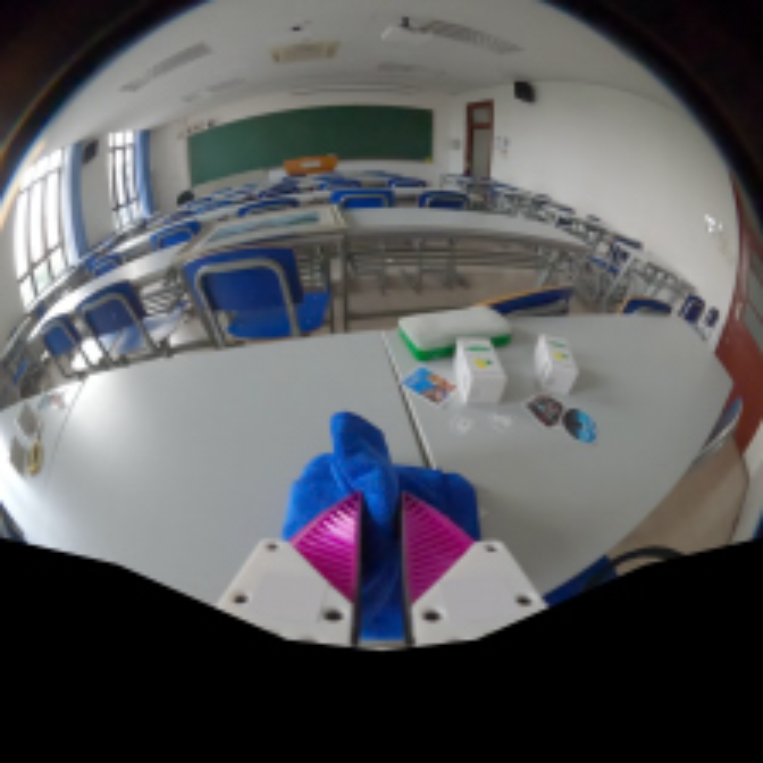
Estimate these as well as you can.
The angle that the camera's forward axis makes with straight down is 46 deg.
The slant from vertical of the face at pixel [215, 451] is 90 deg.
